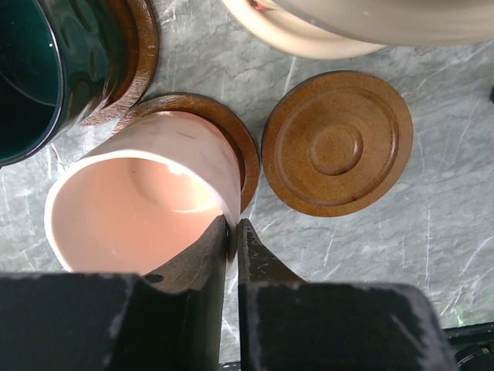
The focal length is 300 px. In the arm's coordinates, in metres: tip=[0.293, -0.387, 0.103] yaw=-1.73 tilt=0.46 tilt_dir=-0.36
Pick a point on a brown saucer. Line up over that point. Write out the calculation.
Brown saucer: at (338, 138)
Where the gripper would land: (228, 162)
Offset right in the picture ≈ 0.080 m
Offset up in the picture ≈ 0.020 m
Picture right, in the arm's axes = (cos(yaw), sin(yaw)) = (cos(-1.73), sin(-1.73)) = (-0.159, -0.987)
Picture up, in the arm's axes = (-sin(yaw), cos(yaw)) = (0.987, -0.159)
Move = offset right × picture right + offset up × picture up = 0.080 × (-0.159, -0.987) + 0.020 × (0.987, -0.159) = (0.007, -0.082) m
Target = tip + move = (0.293, -0.387) + (0.007, -0.082) = (0.300, -0.469) m
Distance to move = √(0.007² + (-0.082)²) = 0.082 m
Lined up before moving (within 0.02 m)? 0.082 ≥ 0.02, so no
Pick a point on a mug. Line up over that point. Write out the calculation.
Mug: at (141, 197)
Where the gripper would land: (228, 162)
Offset right in the picture ≈ -0.060 m
Offset up in the picture ≈ -0.013 m
Picture right, in the arm's axes = (cos(yaw), sin(yaw)) = (cos(-1.73), sin(-1.73)) = (-0.159, -0.987)
Picture up, in the arm's axes = (-sin(yaw), cos(yaw)) = (0.987, -0.159)
Move = offset right × picture right + offset up × picture up = -0.060 × (-0.159, -0.987) + (-0.013) × (0.987, -0.159) = (-0.003, 0.061) m
Target = tip + move = (0.293, -0.387) + (-0.003, 0.061) = (0.290, -0.326) m
Distance to move = √((-0.003)² + 0.061²) = 0.061 m
Lined up before moving (within 0.02 m)? 0.061 ≥ 0.02, so no
